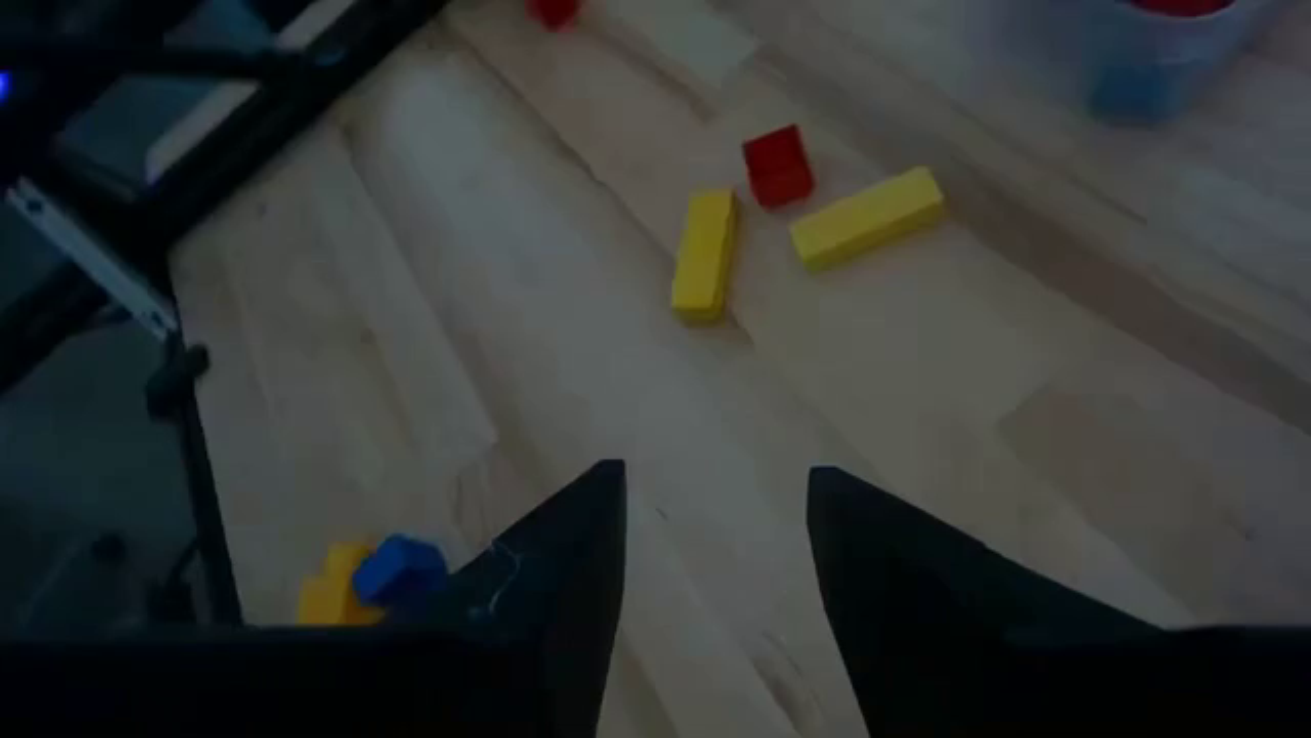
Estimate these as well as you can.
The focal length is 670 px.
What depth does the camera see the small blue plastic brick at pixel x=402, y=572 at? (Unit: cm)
32.6 cm

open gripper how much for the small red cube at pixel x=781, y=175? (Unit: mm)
30 mm

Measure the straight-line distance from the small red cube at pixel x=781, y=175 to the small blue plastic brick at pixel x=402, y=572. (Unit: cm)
27.7 cm

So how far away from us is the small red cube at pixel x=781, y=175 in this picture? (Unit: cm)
34.5 cm

